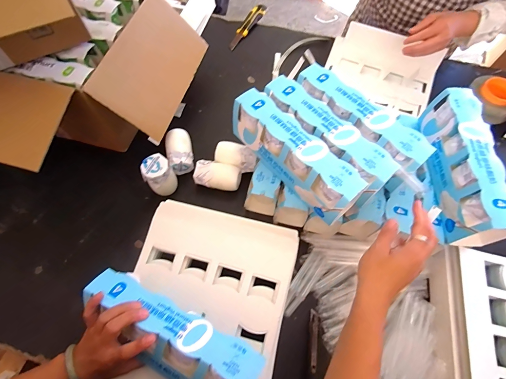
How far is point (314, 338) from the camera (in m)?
0.514
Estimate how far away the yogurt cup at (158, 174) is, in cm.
60.8
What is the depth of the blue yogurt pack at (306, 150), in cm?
51.4
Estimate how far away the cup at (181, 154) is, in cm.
65.7
